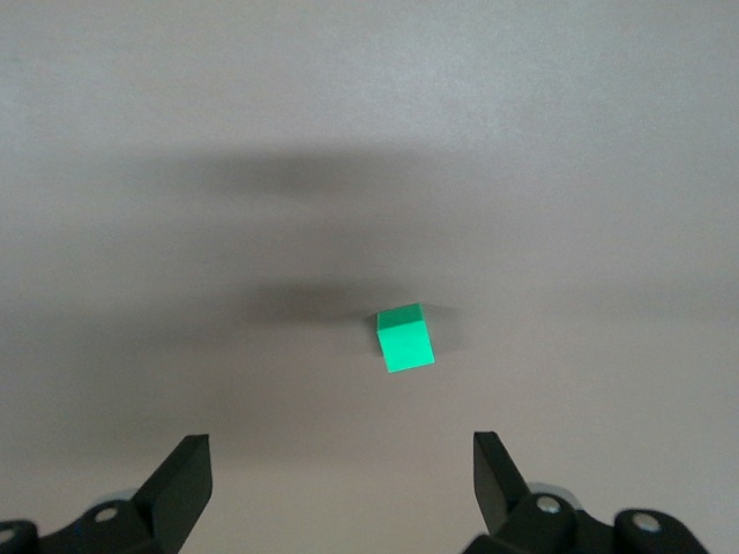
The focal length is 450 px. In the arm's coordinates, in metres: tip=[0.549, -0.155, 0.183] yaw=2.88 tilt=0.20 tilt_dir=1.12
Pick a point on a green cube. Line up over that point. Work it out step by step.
Green cube: pixel (407, 342)
Where the gripper would land: (365, 278)
Error right in the picture ≈ 0.032 m
Error up in the picture ≈ -0.039 m
Picture right, in the arm's axes = (cos(yaw), sin(yaw)) = (cos(2.88), sin(2.88)) = (-0.966, 0.259)
Picture up, in the arm's axes = (-sin(yaw), cos(yaw)) = (-0.259, -0.966)
Move = error right × picture right + error up × picture up = 0.032 × (-0.966, 0.259) + (-0.039) × (-0.259, -0.966) = (-0.021, 0.046) m
Goal = tip + move = (0.549, -0.155) + (-0.021, 0.046) = (0.528, -0.109) m
Length of the move = √((-0.021)² + 0.046²) = 0.051 m
Lined up before the move (within 0.02 m)? 0.051 ≥ 0.02, so no
